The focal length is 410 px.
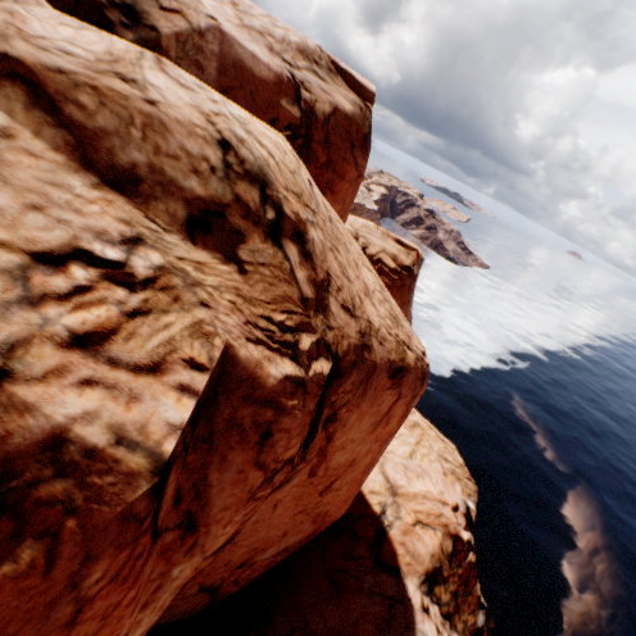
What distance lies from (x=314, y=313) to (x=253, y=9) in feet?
40.0

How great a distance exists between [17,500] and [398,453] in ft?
56.2

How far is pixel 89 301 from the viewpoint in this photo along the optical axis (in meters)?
4.18

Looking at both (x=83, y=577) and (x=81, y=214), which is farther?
(x=81, y=214)

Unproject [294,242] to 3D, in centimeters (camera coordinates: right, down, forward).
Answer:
(-44, -140, 769)

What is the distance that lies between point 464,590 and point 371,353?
1256 cm

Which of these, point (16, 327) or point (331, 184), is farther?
point (331, 184)

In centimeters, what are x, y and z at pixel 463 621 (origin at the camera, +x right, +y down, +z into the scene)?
(560, 1168, 1567)

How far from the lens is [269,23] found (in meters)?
13.9

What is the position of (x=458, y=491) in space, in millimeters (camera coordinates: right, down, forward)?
(6386, 7913, 18593)

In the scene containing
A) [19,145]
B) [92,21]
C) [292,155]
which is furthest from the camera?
[292,155]

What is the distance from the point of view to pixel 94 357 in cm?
397

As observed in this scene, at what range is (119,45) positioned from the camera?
252 inches

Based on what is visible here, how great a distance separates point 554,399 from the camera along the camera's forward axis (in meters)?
73.1

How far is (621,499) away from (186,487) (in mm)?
69109

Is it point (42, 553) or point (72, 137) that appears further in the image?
point (72, 137)

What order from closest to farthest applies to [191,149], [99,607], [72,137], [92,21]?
[99,607]
[72,137]
[191,149]
[92,21]

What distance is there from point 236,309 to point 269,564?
33.1 ft

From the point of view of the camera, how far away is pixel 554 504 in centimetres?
4770

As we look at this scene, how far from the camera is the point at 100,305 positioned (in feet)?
14.0

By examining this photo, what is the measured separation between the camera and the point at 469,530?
17251 millimetres

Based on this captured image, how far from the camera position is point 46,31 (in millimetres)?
5588

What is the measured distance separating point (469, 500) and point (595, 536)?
4000cm
